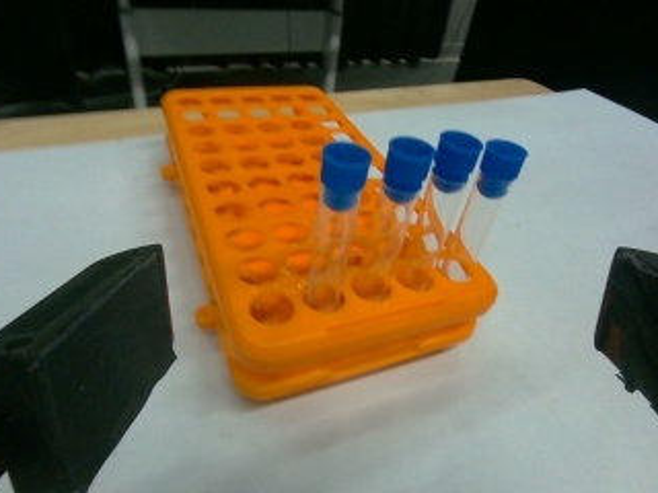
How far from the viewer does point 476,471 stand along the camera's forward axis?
7.34 inches

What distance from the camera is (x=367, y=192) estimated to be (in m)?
0.26

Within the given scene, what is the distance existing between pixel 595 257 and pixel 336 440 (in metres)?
0.24

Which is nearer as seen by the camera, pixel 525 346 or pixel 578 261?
pixel 525 346

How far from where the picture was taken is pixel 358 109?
20.07 inches

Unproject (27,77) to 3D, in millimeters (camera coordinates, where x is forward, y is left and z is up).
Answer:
(1480, 986, 556)

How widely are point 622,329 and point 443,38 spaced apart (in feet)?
9.09

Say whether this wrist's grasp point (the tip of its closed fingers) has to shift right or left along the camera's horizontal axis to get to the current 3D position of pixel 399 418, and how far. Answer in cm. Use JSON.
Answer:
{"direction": "right", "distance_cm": 2.0}

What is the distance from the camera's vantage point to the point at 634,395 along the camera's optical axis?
0.740ft

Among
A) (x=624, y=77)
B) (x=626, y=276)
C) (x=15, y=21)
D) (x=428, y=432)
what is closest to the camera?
(x=626, y=276)

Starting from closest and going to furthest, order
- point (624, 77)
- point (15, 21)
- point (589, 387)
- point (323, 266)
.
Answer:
point (323, 266) < point (589, 387) < point (624, 77) < point (15, 21)

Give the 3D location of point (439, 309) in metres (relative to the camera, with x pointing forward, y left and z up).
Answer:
(0.195, -0.048, -0.028)

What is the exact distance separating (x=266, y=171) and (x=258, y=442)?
5.72 inches

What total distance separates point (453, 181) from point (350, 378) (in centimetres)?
10.7

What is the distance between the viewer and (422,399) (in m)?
0.21

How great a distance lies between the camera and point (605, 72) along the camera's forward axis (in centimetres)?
105.3

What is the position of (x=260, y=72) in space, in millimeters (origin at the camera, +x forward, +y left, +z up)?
(2114, 324, 820)

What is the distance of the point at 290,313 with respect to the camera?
0.600 feet

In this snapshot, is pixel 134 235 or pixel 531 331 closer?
pixel 531 331

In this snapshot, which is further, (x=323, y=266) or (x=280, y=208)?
(x=280, y=208)

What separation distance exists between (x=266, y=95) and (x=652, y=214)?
1.108ft

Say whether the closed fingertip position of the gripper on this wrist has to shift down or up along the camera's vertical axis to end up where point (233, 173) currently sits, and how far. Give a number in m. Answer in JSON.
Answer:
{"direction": "up", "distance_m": 0.049}

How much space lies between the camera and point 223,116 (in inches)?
12.22

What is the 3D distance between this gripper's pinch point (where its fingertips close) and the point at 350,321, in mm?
71

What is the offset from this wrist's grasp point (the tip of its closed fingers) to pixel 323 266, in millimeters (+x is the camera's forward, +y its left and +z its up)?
(60, 15, 0)

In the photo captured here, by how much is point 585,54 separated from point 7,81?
178.2cm

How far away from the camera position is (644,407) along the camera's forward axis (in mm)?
220
